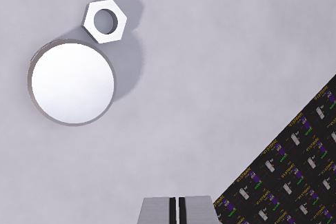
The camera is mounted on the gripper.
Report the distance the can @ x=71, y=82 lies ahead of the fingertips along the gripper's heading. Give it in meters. 0.257 meters
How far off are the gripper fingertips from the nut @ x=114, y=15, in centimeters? 30.9 centimeters
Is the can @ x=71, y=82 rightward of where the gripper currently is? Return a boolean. False
